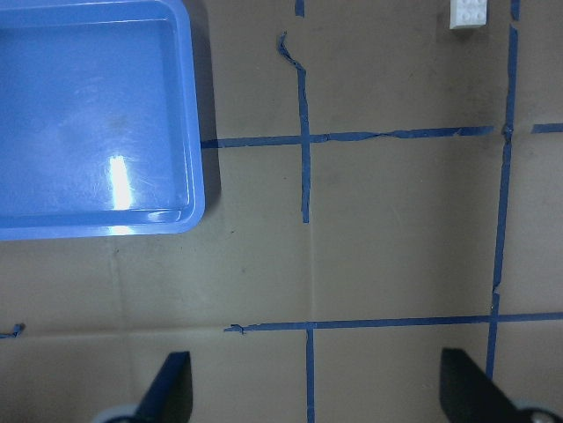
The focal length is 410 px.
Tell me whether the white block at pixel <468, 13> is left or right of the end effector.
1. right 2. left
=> 1. right
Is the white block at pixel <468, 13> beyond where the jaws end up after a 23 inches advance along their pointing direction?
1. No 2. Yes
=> 1. No
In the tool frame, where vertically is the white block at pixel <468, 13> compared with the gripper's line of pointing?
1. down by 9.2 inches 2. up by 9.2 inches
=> 2. up by 9.2 inches
